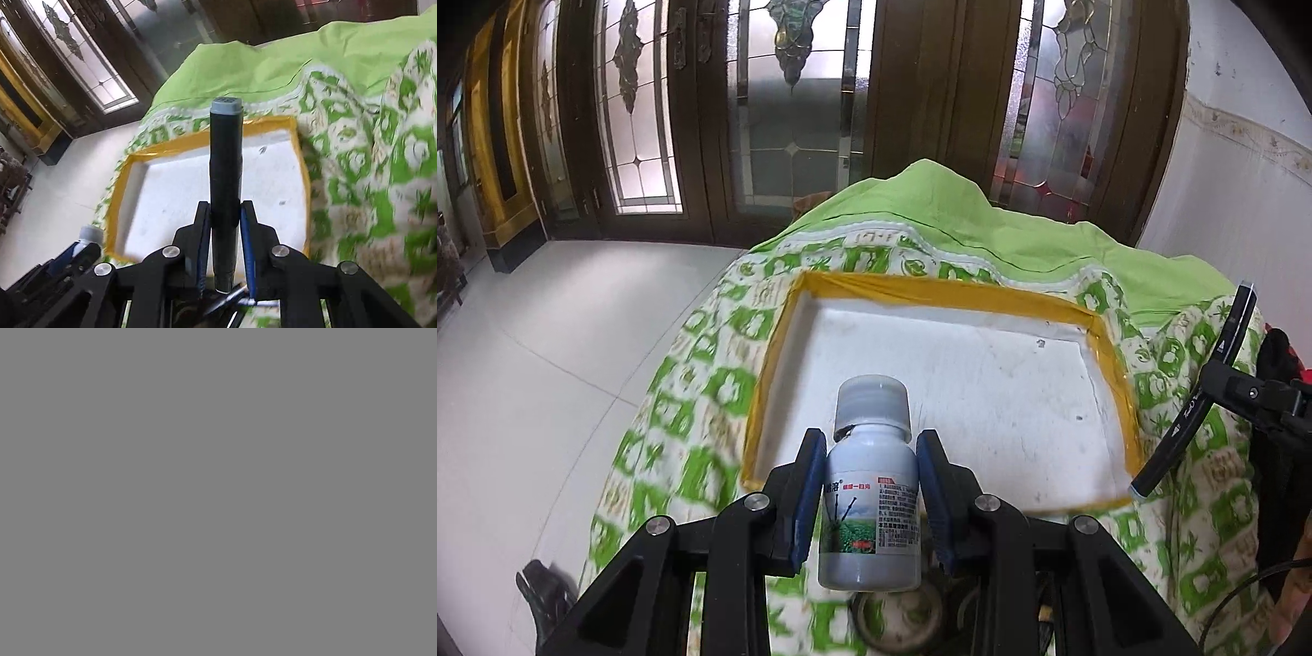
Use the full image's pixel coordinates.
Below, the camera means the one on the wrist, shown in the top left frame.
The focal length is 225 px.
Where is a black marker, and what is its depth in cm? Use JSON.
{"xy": [224, 180], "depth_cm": 9.6}
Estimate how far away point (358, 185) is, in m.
0.208
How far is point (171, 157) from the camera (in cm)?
37.5
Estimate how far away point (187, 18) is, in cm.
99.4
